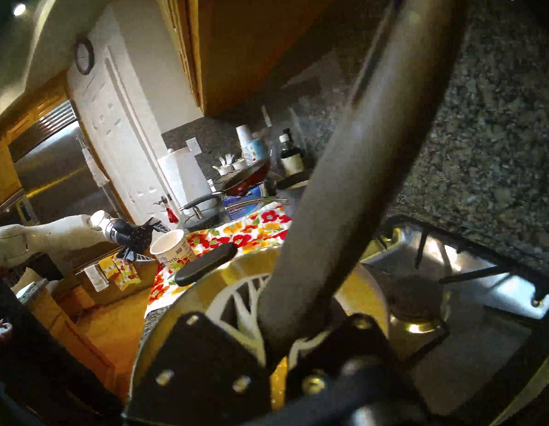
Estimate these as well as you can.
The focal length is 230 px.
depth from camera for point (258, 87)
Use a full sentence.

From the lens, point (258, 87) is about 108.5 cm away.

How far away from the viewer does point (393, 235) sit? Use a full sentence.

Looking through the camera, point (393, 235) is about 40.3 cm away.

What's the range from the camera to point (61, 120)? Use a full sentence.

Point (61, 120) is at a depth of 175.6 cm.

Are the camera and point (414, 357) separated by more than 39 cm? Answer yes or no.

No.

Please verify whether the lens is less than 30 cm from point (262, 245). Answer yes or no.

No.

